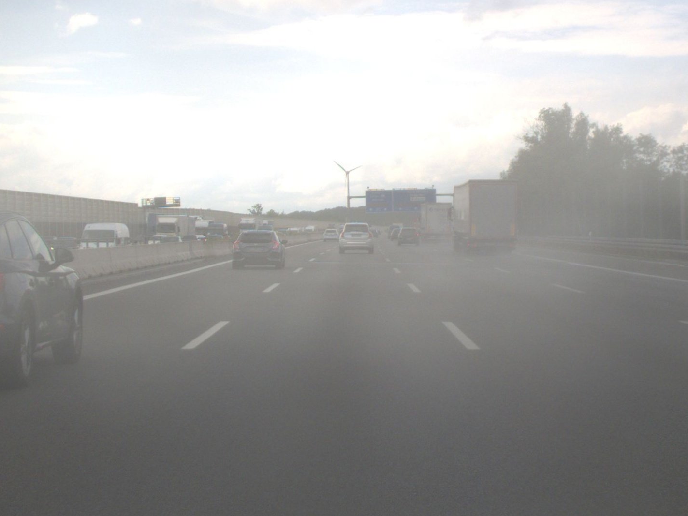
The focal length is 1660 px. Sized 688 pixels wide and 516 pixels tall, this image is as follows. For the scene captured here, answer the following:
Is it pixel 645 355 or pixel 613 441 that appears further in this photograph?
pixel 645 355

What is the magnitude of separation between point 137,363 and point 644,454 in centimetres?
829

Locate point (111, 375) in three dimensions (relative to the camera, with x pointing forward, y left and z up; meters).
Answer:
(16.76, 2.35, -1.17)

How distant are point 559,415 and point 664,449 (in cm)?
207

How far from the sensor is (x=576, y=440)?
1183cm

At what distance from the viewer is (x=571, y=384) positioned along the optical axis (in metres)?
15.9

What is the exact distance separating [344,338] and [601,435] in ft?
33.8

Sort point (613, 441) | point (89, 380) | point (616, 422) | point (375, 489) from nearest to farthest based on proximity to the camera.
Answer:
1. point (375, 489)
2. point (613, 441)
3. point (616, 422)
4. point (89, 380)

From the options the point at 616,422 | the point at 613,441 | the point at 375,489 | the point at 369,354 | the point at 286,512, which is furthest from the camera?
the point at 369,354

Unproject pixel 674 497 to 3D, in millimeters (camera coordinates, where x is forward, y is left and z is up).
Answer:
(9147, -1825, -1315)

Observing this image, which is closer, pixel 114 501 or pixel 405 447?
pixel 114 501

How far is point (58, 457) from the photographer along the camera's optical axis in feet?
35.7

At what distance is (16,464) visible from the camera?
10.5 m

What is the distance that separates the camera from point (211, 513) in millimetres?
8685

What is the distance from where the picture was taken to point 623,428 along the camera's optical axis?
12415 mm

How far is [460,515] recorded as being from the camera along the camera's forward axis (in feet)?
28.5

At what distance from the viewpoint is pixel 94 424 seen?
12500 millimetres

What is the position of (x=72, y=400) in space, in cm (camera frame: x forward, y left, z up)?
(1430, 234, -122)

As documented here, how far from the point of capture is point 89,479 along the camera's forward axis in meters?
9.91

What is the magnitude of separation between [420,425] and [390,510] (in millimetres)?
3694

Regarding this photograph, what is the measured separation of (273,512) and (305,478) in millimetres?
1266

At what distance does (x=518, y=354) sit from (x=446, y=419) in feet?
21.4

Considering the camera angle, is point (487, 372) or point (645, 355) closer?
point (487, 372)
